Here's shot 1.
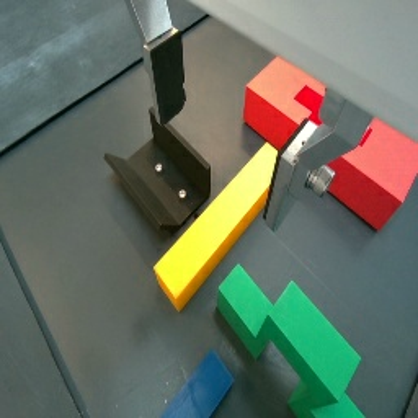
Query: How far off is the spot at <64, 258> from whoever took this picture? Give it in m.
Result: Looks like 0.320 m.
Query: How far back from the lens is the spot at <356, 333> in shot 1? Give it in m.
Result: The camera is 0.281 m from the spot at <356, 333> in shot 1.
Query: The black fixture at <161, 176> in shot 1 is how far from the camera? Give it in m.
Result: I'd say 0.366 m.
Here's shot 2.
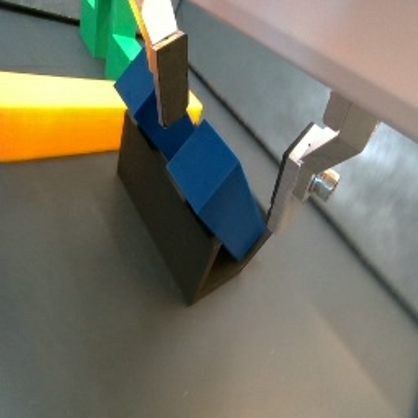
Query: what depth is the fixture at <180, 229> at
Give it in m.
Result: 0.176 m.
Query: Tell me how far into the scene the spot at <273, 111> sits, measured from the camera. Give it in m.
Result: 0.396 m or so.
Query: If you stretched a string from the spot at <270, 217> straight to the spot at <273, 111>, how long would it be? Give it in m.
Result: About 0.307 m apart.
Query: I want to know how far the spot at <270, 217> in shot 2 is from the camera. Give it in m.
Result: 0.122 m or so.
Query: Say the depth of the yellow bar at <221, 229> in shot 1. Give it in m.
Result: About 0.294 m from the camera.
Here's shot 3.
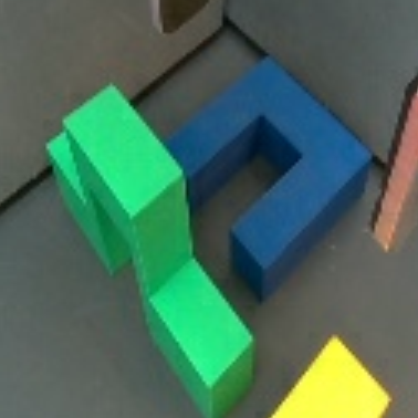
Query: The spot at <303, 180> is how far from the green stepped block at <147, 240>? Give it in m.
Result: Close to 0.120 m.
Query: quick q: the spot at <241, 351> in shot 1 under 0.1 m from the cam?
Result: no
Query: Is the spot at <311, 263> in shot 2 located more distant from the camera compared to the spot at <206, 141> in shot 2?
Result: yes
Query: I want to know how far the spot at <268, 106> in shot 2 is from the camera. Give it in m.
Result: The spot at <268, 106> in shot 2 sits about 0.400 m away.
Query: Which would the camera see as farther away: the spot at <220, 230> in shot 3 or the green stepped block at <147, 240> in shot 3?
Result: The spot at <220, 230> in shot 3, by depth.
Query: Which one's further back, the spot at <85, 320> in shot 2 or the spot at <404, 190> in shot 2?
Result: Farther: the spot at <404, 190> in shot 2
